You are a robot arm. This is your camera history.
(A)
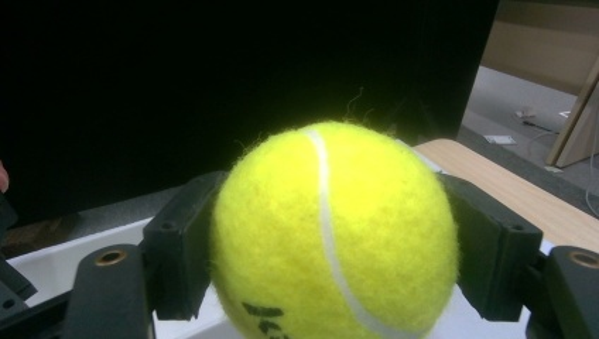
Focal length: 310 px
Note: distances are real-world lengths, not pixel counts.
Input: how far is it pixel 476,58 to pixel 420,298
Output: 130 centimeters.
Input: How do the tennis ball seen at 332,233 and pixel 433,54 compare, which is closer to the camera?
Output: The tennis ball seen at 332,233.
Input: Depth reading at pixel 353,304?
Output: 7 centimeters.
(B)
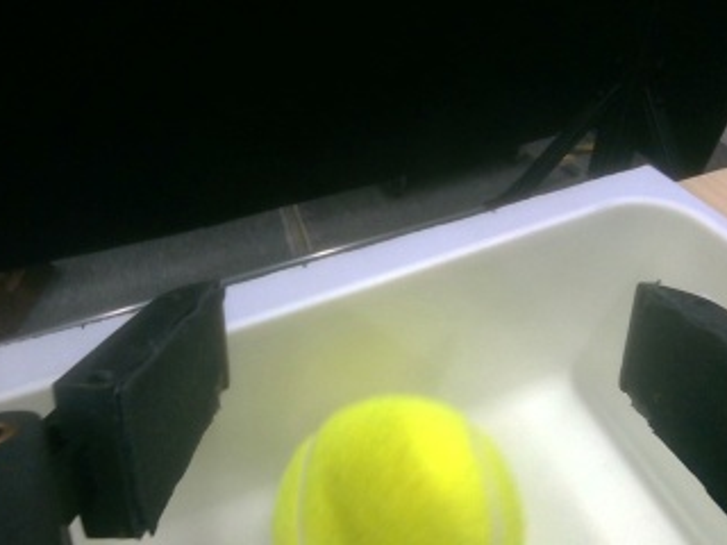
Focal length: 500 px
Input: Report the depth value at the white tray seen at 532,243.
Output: 16 centimeters.
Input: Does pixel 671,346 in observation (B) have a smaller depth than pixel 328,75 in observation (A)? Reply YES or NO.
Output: YES.
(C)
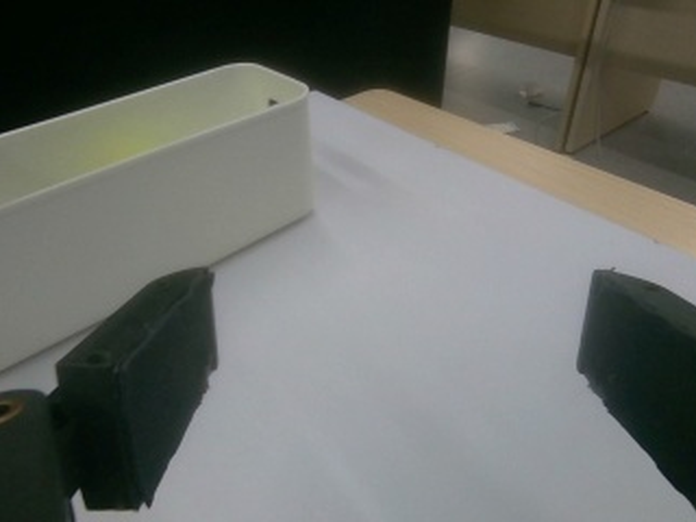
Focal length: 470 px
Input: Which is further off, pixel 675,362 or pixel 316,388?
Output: Pixel 316,388.
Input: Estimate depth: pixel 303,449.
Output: 23 centimeters.
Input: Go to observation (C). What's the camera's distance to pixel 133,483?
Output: 7 centimeters.
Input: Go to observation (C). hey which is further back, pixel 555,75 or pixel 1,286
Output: Pixel 555,75.
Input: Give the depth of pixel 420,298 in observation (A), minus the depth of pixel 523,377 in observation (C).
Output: -18 centimeters.
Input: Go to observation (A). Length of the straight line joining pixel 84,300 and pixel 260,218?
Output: 3 centimeters.
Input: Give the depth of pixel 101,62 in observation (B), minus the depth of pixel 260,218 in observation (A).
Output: 69 centimeters.
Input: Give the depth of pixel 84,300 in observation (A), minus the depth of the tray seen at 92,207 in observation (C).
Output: -20 centimeters.
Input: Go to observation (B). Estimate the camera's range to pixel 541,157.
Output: 134 centimeters.
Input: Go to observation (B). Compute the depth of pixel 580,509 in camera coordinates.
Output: 19 centimeters.
